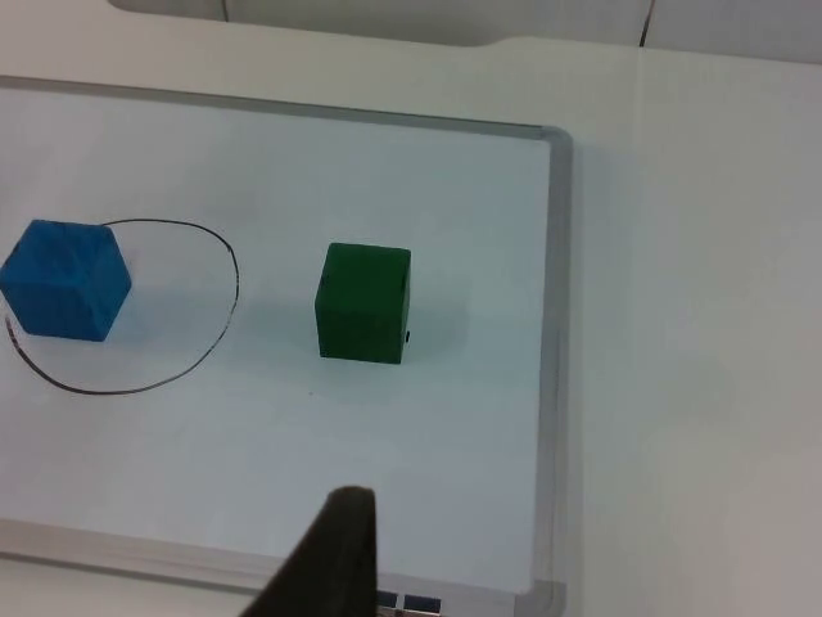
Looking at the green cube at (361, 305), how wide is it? Just about 2.0 in.
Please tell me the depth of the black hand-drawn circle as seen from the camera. Looks like 21.5 in.
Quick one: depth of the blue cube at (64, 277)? The blue cube at (64, 277) sits about 17.3 in away.
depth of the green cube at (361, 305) Roughly 16.9 in.
